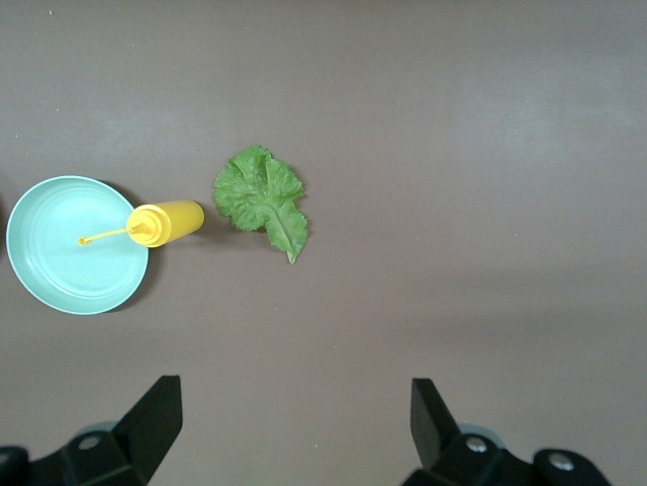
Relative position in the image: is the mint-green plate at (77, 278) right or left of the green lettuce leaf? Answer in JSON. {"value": "left"}
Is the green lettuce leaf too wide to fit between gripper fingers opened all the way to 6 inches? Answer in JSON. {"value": false}
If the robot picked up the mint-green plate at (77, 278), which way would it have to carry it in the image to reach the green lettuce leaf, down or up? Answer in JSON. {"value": "up"}
